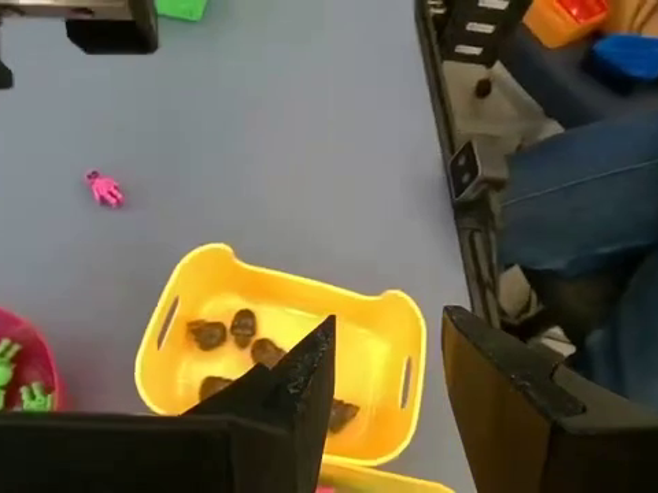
[request] Work out how far point x=388, y=114 is from the camera's viewpoint.
[reply] 435 mm
[request] If I'm looking through this camera, how far away is point x=56, y=196?
[reply] 335 mm
[request] depth from camera for point x=8, y=80
[reply] 156 mm
[request] Estimate the real-world distance between point x=388, y=114 and point x=570, y=310.
[reply] 363 mm
[request] what is distance of point x=7, y=407 to the camera
[reply] 261 mm
[request] From the camera's point of view, which is nearer: point x=570, y=310 or point x=250, y=97?
[reply] Point x=250, y=97
[request] From this vantage point, how far off is point x=621, y=145?
[reply] 618 mm
[request] how far is it point x=621, y=145 to point x=56, y=196
[reply] 688 mm
